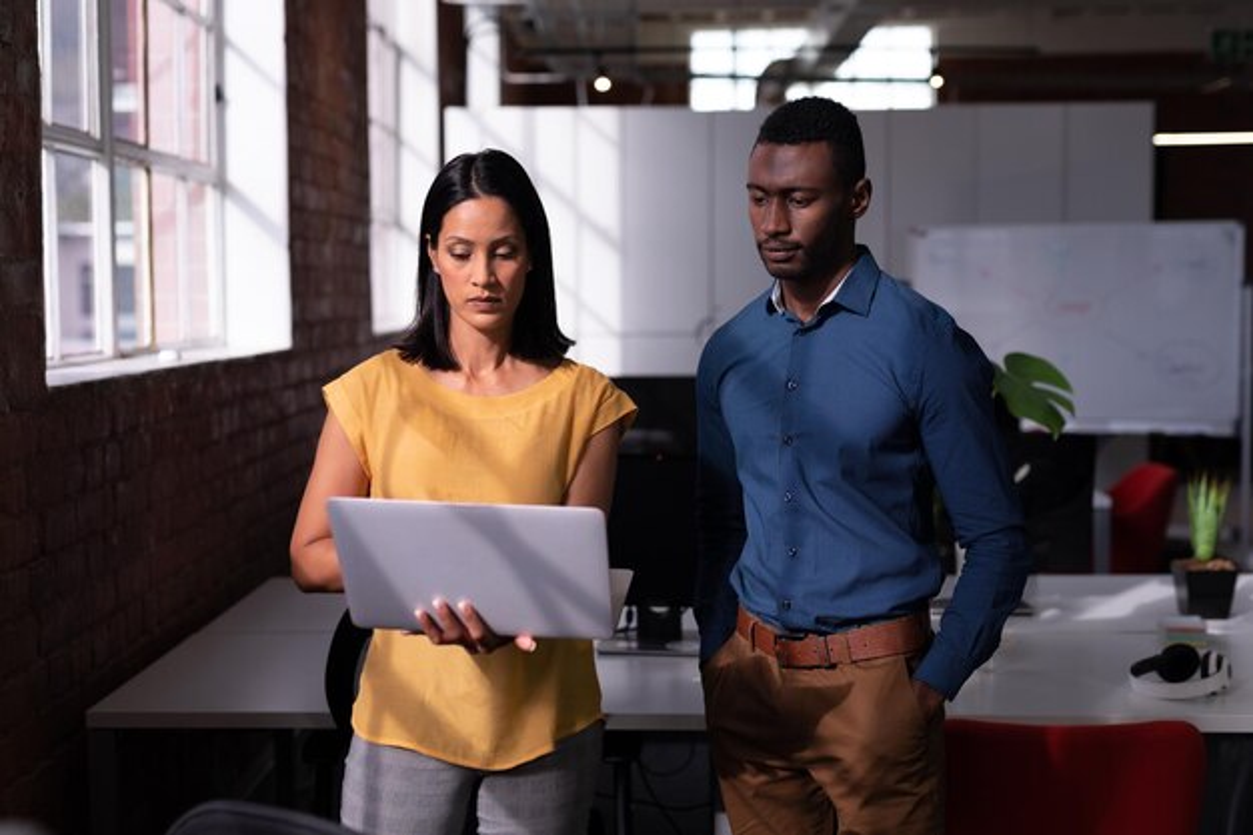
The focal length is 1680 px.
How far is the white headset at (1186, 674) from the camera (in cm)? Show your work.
Opposite edges: (1128, 671), (1231, 671)
Real size ≈ 18.3 cm
Size in the image = 1231 - 1128 = 103 px
Distance = focal length · real size / size in the image = 1680 · 18.3 / 103 = 298.5 cm
